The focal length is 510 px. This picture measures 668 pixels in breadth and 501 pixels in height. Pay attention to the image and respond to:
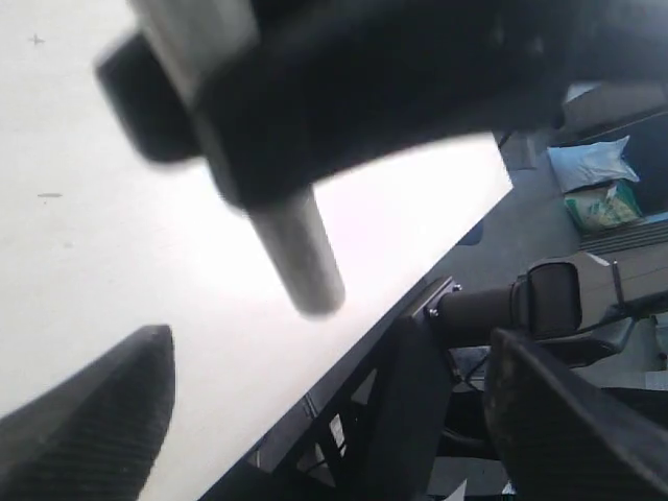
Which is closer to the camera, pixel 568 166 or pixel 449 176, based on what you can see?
pixel 449 176

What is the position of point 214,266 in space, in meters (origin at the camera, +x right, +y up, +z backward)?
(-0.089, -0.030, -0.391)

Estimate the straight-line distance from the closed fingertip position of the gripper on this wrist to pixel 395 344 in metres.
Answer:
0.423

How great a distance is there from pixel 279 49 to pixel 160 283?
0.968 feet

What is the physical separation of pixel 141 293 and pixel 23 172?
3.98 inches

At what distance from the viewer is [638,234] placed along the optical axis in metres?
3.687

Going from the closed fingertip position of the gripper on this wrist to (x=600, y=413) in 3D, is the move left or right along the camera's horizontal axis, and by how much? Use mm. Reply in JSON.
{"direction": "right", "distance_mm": 41}

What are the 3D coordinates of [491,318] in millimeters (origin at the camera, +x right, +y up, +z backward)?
(160, -92, -518)

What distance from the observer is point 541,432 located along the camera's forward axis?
93mm

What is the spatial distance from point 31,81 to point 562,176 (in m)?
3.981

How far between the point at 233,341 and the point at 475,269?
2.146m

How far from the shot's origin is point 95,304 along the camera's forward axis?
12.50 inches

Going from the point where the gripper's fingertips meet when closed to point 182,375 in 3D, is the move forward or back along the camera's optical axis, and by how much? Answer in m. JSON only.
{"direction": "forward", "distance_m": 0.229}

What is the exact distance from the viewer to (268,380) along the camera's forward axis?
40.1 cm

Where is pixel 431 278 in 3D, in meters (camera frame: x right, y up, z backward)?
(0.124, -0.063, -0.640)

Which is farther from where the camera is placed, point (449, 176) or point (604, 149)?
point (604, 149)

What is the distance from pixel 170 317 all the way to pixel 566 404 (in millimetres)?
308

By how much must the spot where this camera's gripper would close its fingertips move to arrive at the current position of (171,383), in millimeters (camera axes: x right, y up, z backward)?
(-38, -3, 4)

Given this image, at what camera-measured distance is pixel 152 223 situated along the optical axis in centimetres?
36.2

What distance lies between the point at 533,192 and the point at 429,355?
3.013 meters

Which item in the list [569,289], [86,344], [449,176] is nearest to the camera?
[86,344]

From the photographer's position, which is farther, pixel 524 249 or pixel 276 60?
pixel 524 249

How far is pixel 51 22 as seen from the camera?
1.139 ft

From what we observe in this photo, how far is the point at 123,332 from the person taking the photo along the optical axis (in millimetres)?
326

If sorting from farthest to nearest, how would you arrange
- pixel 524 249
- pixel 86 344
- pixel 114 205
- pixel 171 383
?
pixel 524 249 > pixel 114 205 > pixel 86 344 > pixel 171 383

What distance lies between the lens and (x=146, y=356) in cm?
10.0

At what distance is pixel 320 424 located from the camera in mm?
572
